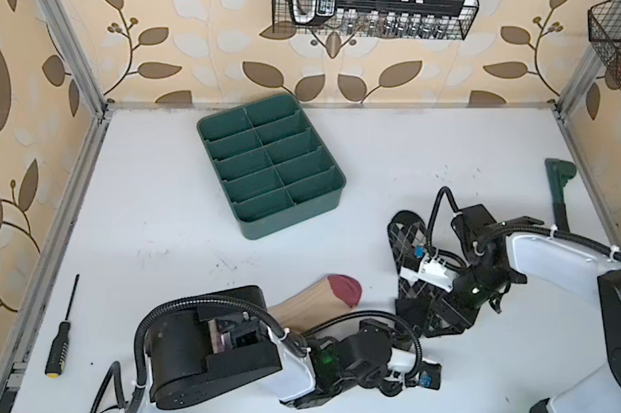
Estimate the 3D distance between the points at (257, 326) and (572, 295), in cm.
36.5
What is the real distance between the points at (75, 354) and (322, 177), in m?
0.556
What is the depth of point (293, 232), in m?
1.001
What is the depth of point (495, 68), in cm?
117.1
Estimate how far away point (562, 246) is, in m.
0.603
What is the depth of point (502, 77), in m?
1.205
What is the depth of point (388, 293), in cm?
91.1
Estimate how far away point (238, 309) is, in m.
0.493
